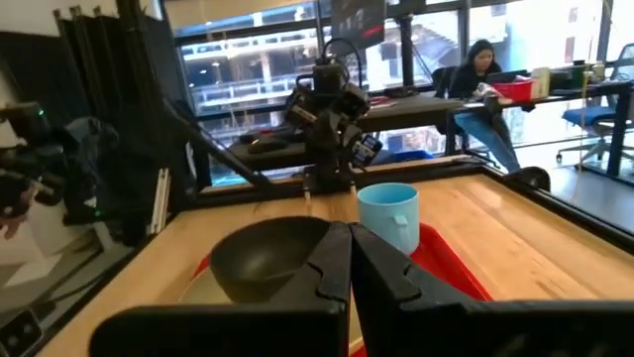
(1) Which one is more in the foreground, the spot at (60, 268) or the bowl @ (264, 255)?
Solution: The bowl @ (264, 255), it seems.
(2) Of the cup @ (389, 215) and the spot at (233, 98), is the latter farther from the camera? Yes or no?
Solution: yes
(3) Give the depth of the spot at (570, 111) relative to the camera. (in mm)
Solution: That's 3270 millimetres.
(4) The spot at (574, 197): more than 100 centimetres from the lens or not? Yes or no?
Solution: yes
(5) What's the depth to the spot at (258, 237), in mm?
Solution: Approximately 418 millimetres.
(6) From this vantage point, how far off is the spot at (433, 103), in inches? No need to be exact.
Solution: Roughly 39 inches.
